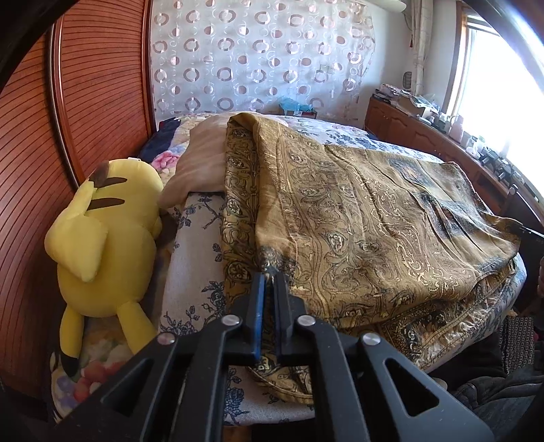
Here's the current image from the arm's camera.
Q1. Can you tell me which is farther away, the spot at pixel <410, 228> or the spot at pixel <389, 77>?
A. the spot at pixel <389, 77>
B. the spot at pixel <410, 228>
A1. A

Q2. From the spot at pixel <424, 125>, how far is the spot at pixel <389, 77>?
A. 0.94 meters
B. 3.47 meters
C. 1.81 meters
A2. A

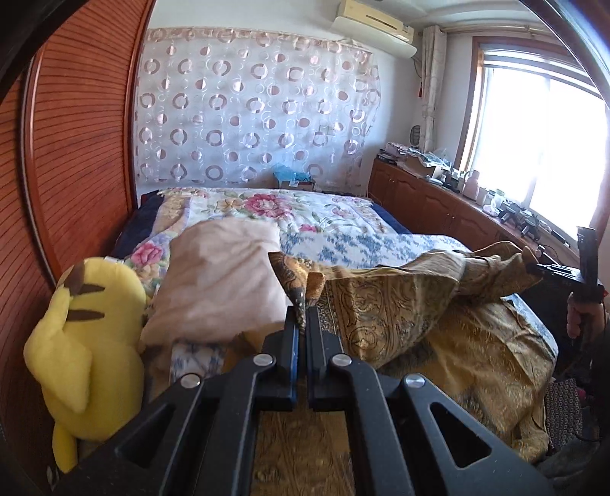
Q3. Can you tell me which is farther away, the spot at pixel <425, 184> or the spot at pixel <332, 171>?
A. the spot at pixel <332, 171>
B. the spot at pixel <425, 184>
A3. A

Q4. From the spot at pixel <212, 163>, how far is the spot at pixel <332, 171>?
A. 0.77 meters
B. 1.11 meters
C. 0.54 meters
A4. B

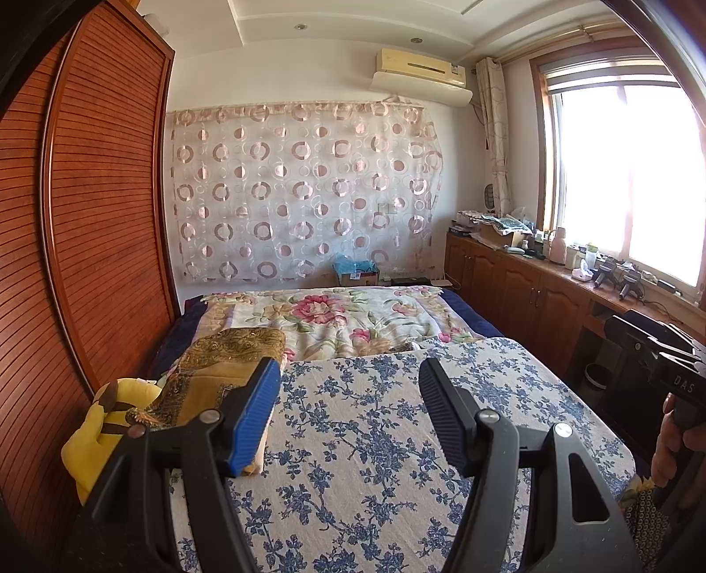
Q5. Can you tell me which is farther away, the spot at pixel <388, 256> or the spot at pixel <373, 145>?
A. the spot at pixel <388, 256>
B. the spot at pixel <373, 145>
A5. A

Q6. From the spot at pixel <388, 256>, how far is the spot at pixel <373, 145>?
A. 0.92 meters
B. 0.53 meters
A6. A

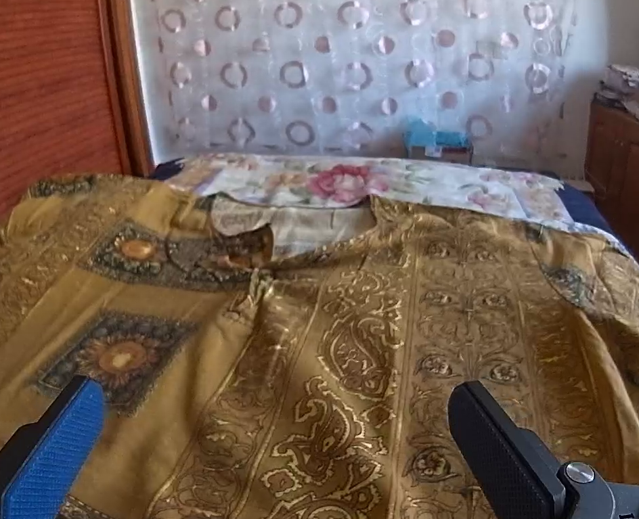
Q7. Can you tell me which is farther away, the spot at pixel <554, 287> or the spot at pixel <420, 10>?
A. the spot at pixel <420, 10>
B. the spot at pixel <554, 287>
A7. A

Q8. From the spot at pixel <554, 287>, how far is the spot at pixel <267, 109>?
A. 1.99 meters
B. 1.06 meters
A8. A

